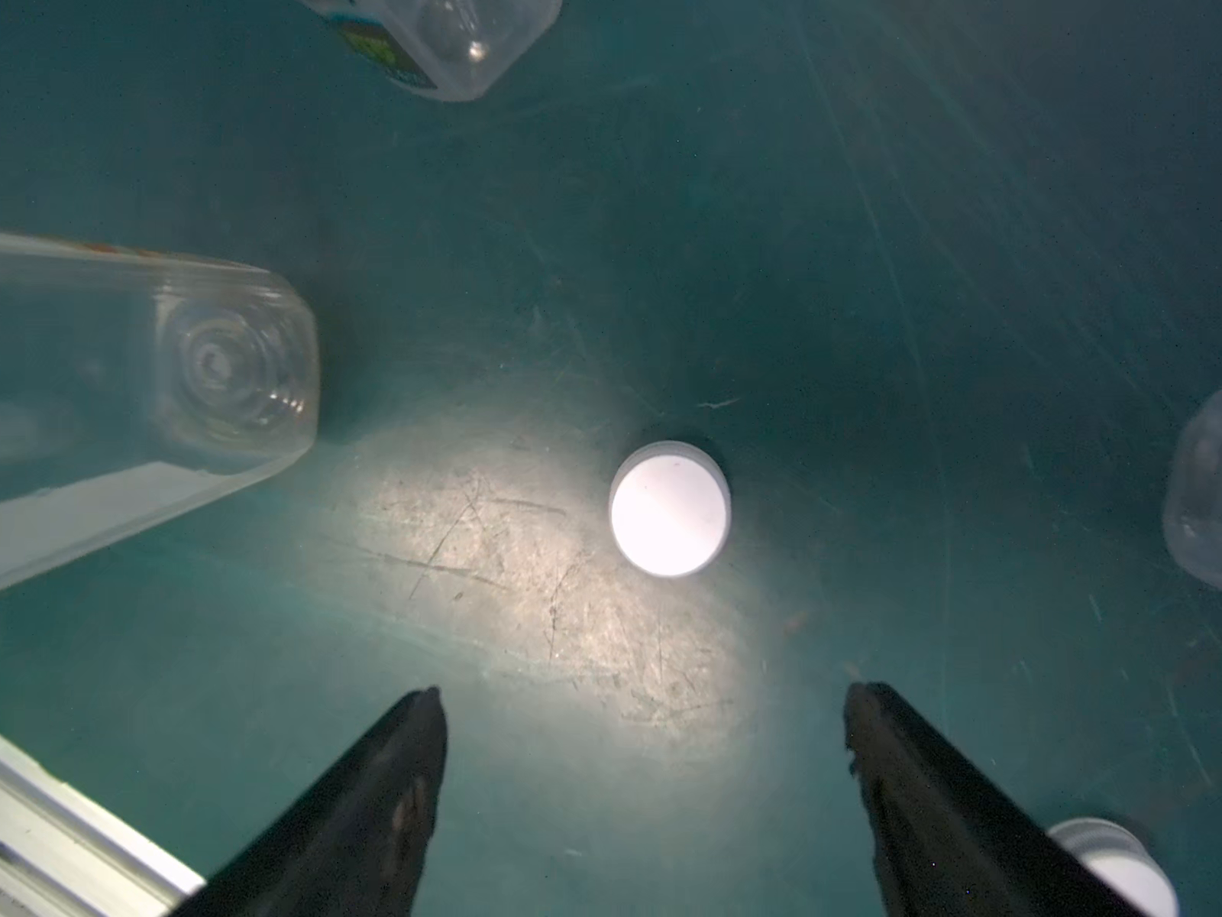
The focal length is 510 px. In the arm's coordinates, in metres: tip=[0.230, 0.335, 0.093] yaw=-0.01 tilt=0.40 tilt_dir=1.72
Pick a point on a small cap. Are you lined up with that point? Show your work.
Small cap: at (669, 491)
Spot straight below the gripper: (655, 571)
Gap right in the picture ≈ 0.005 m
Gap up in the picture ≈ 0.028 m
Picture right, in the arm's axes = (cos(yaw), sin(yaw)) = (cos(-0.01), sin(-0.01)) = (1.000, -0.010)
Picture up, in the arm's axes = (-sin(yaw), cos(yaw)) = (0.010, 1.000)
Move = gap right × picture right + gap up × picture up = 0.005 × (1.000, -0.010) + 0.028 × (0.010, 1.000) = (0.005, 0.028) m
New position = tip + move = (0.230, 0.335) + (0.005, 0.028) = (0.235, 0.363) m
Length of the move = √(0.005² + 0.028²) = 0.028 m
Lined up (within 0.02 m)? 0.028 ≥ 0.02, so no
